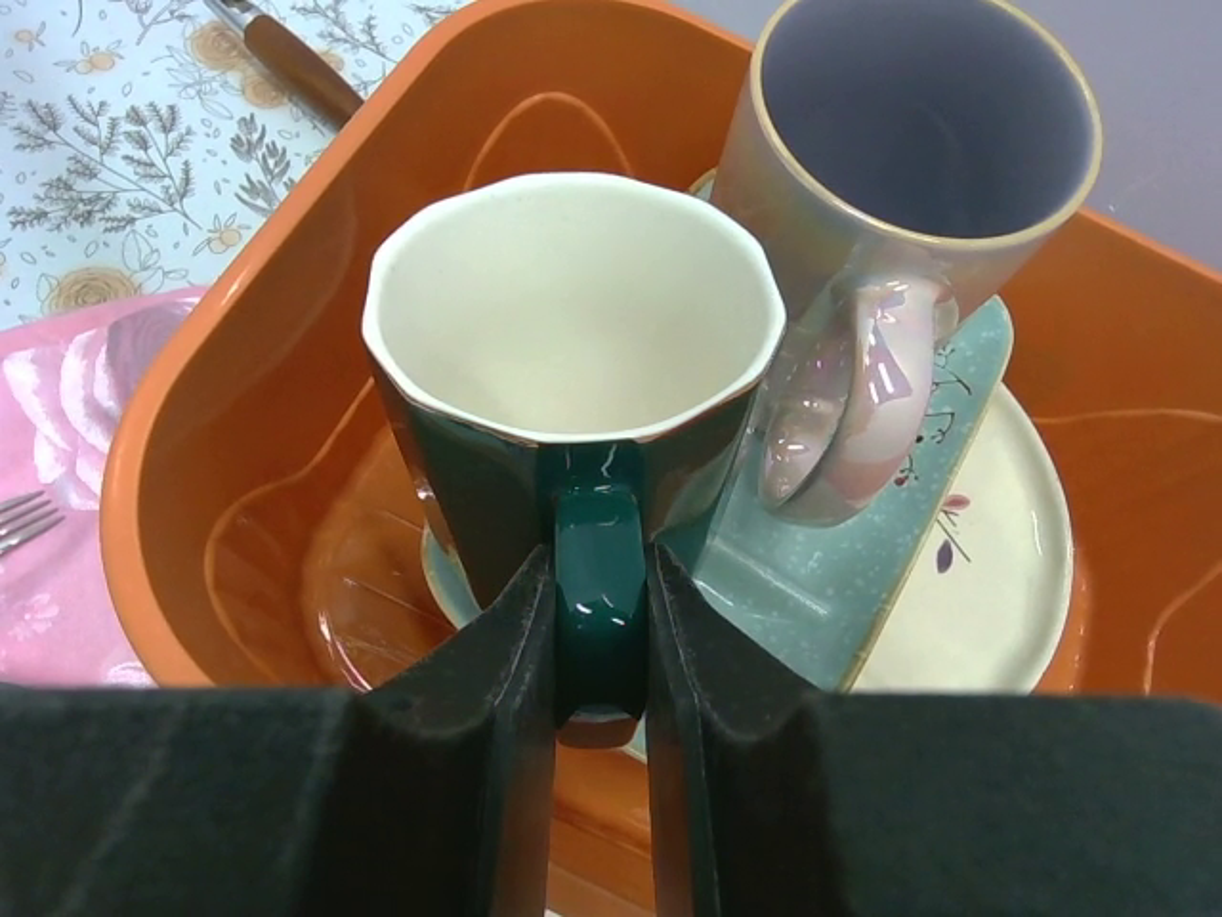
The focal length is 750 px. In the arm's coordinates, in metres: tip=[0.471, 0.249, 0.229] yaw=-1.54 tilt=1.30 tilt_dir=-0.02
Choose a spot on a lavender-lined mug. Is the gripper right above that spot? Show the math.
Lavender-lined mug: pixel (917, 172)
Where the gripper would land: (604, 563)
Error right in the picture: about 0.084 m
Error up in the picture: about 0.112 m
Picture right, in the arm's axes = (cos(yaw), sin(yaw)) = (cos(-1.54), sin(-1.54)) = (0.031, -1.000)
Picture up, in the arm's axes = (-sin(yaw), cos(yaw)) = (1.000, 0.031)
Move = error right * picture right + error up * picture up = 0.084 * (0.031, -1.000) + 0.112 * (1.000, 0.031) = (0.115, -0.081) m
New position = tip + move = (0.471, 0.249) + (0.115, -0.081) = (0.586, 0.168) m
Distance to move = sqrt(0.115^2 + (-0.081)^2) = 0.141 m
Lined up (within 0.02 m)? 0.141 >= 0.02, so no
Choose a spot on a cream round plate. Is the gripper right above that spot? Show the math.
Cream round plate: pixel (993, 595)
Where the gripper would land: (604, 563)
Error right in the picture: about 0.165 m
Error up in the picture: about 0.026 m (as if seen from straight overhead; perspective puts the point's pixel below the landing spot)
Picture right, in the arm's axes = (cos(yaw), sin(yaw)) = (cos(-1.54), sin(-1.54)) = (0.031, -1.000)
Picture up, in the arm's axes = (-sin(yaw), cos(yaw)) = (1.000, 0.031)
Move = error right * picture right + error up * picture up = 0.165 * (0.031, -1.000) + 0.026 * (1.000, 0.031) = (0.031, -0.164) m
New position = tip + move = (0.471, 0.249) + (0.031, -0.164) = (0.502, 0.085) m
Distance to move = sqrt(0.031^2 + (-0.164)^2) = 0.167 m
Lined up (within 0.02 m)? 0.167 >= 0.02, so no
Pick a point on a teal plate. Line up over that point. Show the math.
Teal plate: pixel (898, 554)
Where the gripper would land: (604, 563)
Error right in the picture: about 0.107 m
Error up in the picture: about 0.029 m
Picture right, in the arm's axes = (cos(yaw), sin(yaw)) = (cos(-1.54), sin(-1.54)) = (0.031, -1.000)
Picture up, in the arm's axes = (-sin(yaw), cos(yaw)) = (1.000, 0.031)
Move = error right * picture right + error up * picture up = 0.107 * (0.031, -1.000) + 0.029 * (1.000, 0.031) = (0.032, -0.106) m
New position = tip + move = (0.471, 0.249) + (0.032, -0.106) = (0.503, 0.143) m
Distance to move = sqrt(0.032^2 + (-0.106)^2) = 0.111 m
Already lined up (within 0.02 m)? 0.111 >= 0.02, so no
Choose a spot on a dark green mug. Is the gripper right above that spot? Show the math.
Dark green mug: pixel (499, 480)
Where the gripper would land: (604, 563)
Error right in the picture: about -0.023 m
Error up in the picture: about 0.010 m
Picture right, in the arm's axes = (cos(yaw), sin(yaw)) = (cos(-1.54), sin(-1.54)) = (0.031, -1.000)
Picture up, in the arm's axes = (-sin(yaw), cos(yaw)) = (1.000, 0.031)
Move = error right * picture right + error up * picture up = -0.023 * (0.031, -1.000) + 0.010 * (1.000, 0.031) = (0.009, 0.023) m
New position = tip + move = (0.471, 0.249) + (0.009, 0.023) = (0.480, 0.272) m
Distance to move = sqrt(0.009^2 + 0.023^2) = 0.025 m
Lined up (within 0.02 m)? 0.025 >= 0.02, so no
